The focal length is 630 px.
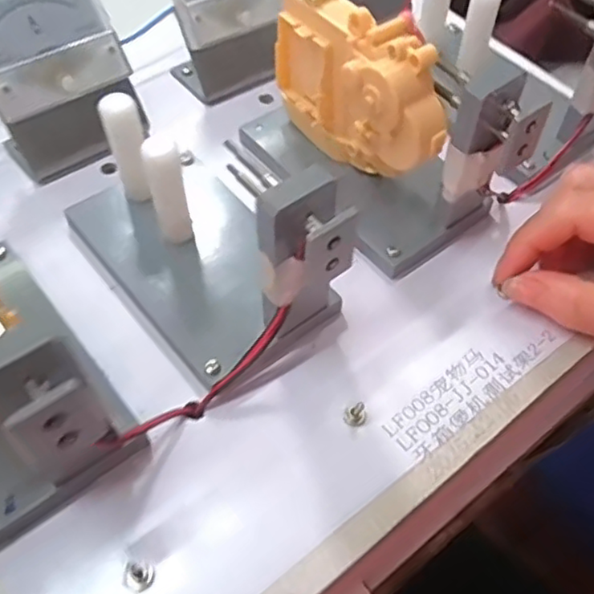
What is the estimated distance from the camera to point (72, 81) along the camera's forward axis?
31.0 cm

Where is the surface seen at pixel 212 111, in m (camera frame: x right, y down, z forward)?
(-0.046, -0.103, 0.362)

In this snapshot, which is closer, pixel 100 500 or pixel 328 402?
pixel 100 500

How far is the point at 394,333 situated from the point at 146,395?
0.107 meters

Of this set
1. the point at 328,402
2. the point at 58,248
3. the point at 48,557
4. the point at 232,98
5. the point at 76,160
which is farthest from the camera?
the point at 232,98

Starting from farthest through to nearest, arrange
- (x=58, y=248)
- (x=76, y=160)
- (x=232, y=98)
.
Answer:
(x=232, y=98), (x=76, y=160), (x=58, y=248)

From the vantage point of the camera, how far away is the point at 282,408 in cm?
25.1

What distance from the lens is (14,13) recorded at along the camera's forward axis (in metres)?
0.298

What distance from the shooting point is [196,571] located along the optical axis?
8.50 inches

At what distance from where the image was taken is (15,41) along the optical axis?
0.979ft

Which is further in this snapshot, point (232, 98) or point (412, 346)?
point (232, 98)

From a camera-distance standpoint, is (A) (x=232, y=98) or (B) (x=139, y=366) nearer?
(B) (x=139, y=366)

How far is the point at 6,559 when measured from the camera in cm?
21.4

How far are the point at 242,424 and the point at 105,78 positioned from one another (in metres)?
0.185

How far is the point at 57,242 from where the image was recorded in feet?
0.981

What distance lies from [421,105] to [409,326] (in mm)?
93

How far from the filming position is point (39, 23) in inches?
11.91

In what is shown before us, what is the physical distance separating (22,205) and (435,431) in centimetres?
22.1

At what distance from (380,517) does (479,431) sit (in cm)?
5.4

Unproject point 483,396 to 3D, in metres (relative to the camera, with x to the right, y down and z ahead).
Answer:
(0.078, 0.041, 0.255)

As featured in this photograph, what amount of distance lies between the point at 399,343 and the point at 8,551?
0.547 feet

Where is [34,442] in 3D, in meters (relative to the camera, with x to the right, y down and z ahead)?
(-0.069, 0.039, 0.169)

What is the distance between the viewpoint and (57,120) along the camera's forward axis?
318mm
